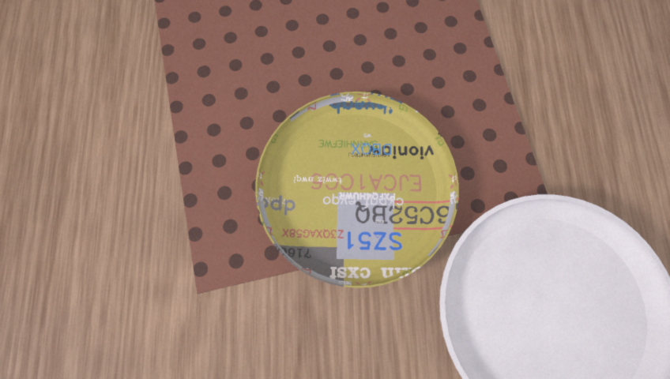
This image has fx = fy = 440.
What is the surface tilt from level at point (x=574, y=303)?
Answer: 0°
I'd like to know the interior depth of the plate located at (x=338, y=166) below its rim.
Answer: 0.01 m
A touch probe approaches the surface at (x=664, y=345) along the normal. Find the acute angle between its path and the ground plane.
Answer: 48°
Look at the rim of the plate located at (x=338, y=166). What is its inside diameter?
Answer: 0.13 m
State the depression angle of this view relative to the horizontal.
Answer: 75°
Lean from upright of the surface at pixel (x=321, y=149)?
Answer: 90°
